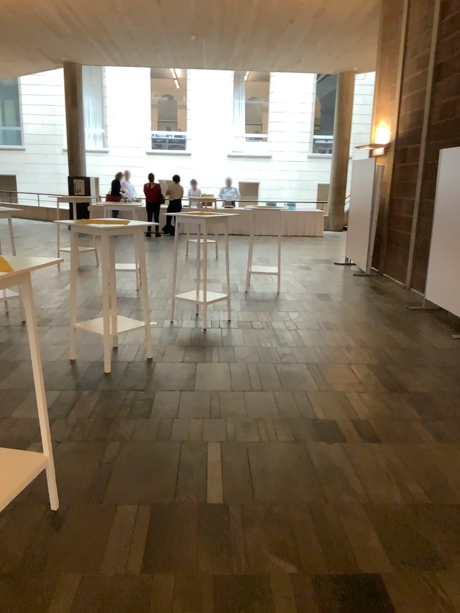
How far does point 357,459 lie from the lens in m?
2.89

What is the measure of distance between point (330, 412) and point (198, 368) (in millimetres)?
1207

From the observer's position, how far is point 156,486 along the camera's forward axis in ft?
8.53

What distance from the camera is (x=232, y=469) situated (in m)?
2.76

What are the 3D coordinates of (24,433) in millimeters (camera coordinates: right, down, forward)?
(-1256, 782, 3094)

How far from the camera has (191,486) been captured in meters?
2.61

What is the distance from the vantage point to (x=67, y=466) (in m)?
2.75

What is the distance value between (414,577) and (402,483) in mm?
673

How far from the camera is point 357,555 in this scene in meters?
2.15

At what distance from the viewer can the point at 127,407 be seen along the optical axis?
3496mm

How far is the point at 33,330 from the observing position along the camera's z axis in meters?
2.12

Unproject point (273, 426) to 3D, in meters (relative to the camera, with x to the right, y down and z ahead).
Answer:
(0.27, 0.78, 3.27)

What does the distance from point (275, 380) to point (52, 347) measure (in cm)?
210

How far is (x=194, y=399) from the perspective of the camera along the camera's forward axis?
363 cm

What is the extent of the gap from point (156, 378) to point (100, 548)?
6.24 feet

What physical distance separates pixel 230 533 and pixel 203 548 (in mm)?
146

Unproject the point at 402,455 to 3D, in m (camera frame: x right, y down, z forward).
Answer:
(0.99, 0.87, 2.96)
